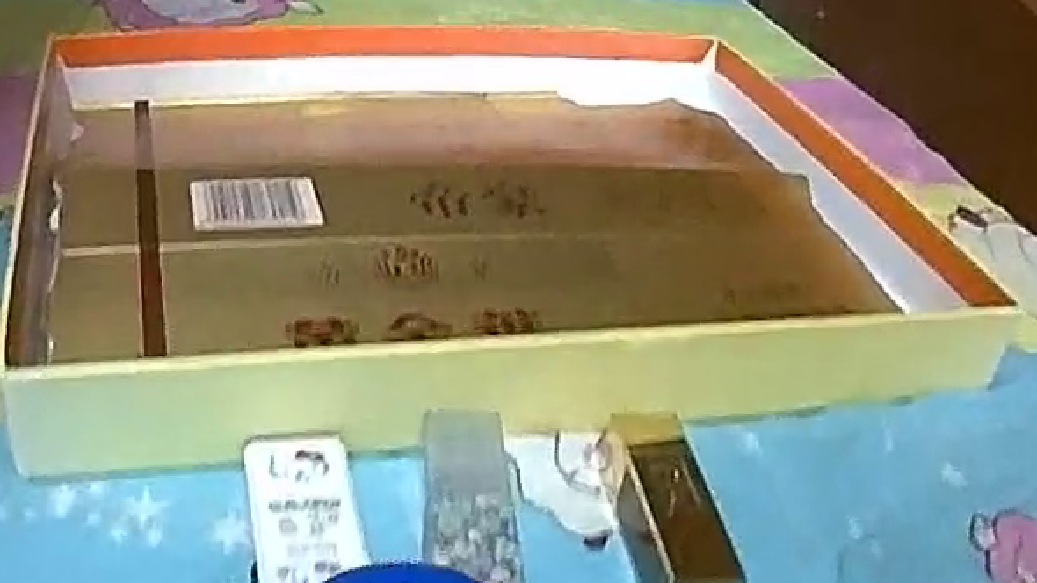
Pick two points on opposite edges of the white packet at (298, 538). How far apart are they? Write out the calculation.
Actual span ≈ 2.4 cm
Edge pixels: (253, 544), (361, 532)
Span in pixels = √((361 − 253)² + (544 − 532)²) = 109 px
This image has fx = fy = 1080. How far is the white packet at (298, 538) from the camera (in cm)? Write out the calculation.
Depth = focal length × actual span ÷ span in pixels = 1080 × 2.4 ÷ 109 = 23.8 cm
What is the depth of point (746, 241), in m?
0.373
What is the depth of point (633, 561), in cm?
24.8
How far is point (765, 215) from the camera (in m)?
0.389
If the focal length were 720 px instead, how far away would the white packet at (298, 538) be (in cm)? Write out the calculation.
Depth = focal length × actual span ÷ span in pixels = 720 × 2.4 ÷ 109 = 15.9 cm
